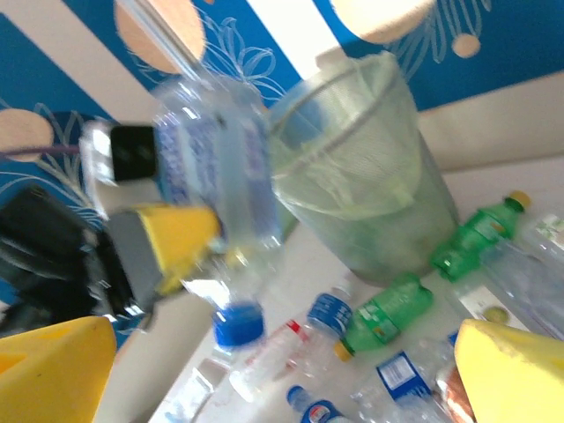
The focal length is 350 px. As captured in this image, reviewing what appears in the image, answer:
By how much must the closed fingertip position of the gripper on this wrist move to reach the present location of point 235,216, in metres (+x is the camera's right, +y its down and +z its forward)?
(-0.027, -0.031, 0.104)

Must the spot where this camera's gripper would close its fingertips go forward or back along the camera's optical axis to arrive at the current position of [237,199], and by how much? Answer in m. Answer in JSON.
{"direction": "forward", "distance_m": 0.104}

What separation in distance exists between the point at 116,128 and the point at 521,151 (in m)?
0.64

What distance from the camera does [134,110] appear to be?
802 millimetres

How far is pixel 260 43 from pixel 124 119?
35.0cm

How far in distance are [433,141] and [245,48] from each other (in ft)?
1.45

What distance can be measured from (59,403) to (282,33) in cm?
71.3

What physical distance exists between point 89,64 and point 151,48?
0.15 meters

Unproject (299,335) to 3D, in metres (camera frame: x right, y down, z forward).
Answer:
(0.031, 0.206, 0.574)

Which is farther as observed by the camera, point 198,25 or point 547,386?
point 198,25

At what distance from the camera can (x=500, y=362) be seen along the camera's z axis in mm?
76

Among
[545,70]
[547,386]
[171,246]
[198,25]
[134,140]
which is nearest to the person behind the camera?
[547,386]

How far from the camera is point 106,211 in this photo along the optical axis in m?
0.24

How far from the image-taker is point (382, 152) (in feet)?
1.35

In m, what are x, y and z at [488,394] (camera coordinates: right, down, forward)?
(0.049, 0.043, 0.081)

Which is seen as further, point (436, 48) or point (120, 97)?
point (120, 97)

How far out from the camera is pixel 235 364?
2.210 ft

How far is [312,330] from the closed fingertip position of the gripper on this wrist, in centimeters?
49.5

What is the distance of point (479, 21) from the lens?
18.89 inches

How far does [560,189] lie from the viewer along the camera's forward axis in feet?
1.63

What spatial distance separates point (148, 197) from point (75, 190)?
1.880 ft

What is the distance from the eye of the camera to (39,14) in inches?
27.34

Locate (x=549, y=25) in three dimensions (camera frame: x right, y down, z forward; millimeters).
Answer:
(347, -239, 443)

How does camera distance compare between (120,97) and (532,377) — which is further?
(120,97)

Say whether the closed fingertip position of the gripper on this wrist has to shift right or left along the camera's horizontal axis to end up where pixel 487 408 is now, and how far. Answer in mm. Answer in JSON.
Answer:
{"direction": "right", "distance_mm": 48}

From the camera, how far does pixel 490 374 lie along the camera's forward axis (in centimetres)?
8.0

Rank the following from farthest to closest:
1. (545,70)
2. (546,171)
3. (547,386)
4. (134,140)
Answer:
(546,171)
(545,70)
(134,140)
(547,386)
